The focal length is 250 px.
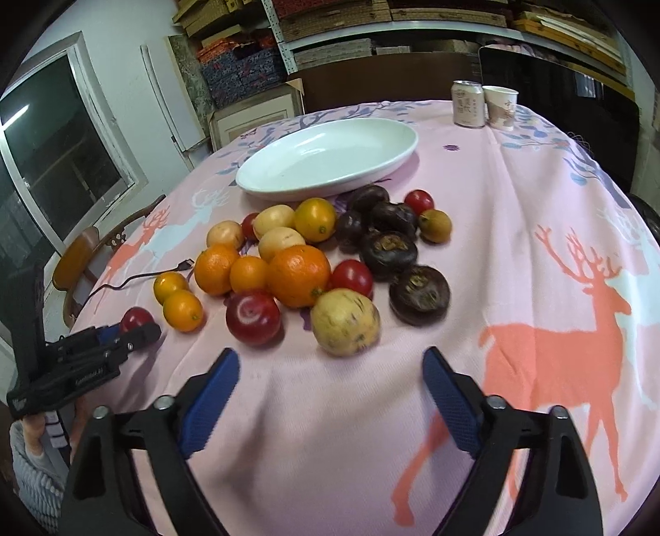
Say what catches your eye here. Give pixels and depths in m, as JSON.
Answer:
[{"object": "pale yellow fruit", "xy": [345, 322], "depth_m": 0.132}, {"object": "red cherry tomato", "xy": [353, 276], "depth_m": 0.168}, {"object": "drink can", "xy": [467, 103], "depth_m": 0.328}]

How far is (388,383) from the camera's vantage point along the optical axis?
13.8 cm

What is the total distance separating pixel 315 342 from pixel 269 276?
5.7cm

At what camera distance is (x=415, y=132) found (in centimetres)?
28.5

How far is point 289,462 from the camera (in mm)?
113

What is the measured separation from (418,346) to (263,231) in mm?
163

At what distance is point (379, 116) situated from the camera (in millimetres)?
465

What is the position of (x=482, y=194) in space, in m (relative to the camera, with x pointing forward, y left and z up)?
(0.226, -0.160, 0.093)

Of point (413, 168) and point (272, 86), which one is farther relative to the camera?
point (272, 86)

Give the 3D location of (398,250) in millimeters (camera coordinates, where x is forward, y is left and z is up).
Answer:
(177, -48, 23)

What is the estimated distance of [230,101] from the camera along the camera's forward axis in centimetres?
121.8

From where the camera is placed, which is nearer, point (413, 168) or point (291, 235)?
point (291, 235)

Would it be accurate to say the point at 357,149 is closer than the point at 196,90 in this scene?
Yes

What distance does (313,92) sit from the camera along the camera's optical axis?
101.1 cm

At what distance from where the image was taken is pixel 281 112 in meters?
1.095

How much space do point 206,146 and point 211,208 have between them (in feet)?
4.570

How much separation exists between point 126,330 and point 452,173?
395mm

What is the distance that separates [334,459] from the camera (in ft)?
0.362
